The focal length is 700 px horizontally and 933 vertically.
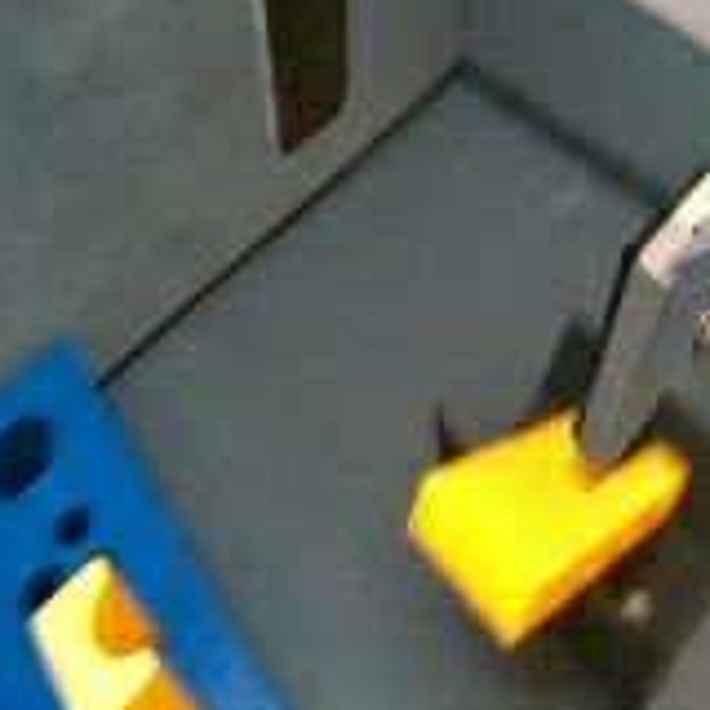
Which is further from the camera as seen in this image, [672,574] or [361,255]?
[361,255]

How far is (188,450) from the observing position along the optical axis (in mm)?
422

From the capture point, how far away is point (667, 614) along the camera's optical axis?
12.53 inches

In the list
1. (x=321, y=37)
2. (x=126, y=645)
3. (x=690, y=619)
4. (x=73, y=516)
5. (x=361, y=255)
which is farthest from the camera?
(x=361, y=255)

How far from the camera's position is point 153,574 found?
1.073ft

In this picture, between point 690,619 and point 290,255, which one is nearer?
point 690,619

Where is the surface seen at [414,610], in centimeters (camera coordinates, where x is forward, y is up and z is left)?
(34.9, -9.8, -3.1)

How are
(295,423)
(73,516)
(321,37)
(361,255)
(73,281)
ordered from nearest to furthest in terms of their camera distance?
(321,37) → (73,516) → (295,423) → (73,281) → (361,255)

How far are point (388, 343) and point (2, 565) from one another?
0.229m

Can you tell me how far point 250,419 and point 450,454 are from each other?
15.1cm

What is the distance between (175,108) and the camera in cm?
46.9

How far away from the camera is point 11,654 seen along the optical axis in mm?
320

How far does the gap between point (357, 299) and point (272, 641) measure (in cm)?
17.8

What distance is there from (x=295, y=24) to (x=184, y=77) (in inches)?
13.21

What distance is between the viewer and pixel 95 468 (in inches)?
14.30

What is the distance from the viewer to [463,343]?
1.398 ft

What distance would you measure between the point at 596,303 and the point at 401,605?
0.189m

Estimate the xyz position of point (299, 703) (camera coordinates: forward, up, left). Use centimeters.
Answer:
(33.6, -12.8, 2.7)

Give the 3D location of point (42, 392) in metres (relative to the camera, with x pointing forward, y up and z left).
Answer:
(0.395, -0.016, 0.173)

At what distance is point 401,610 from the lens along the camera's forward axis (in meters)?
0.350

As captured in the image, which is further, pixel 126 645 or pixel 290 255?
pixel 290 255

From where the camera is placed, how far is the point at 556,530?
0.256 metres

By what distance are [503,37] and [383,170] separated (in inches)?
4.76
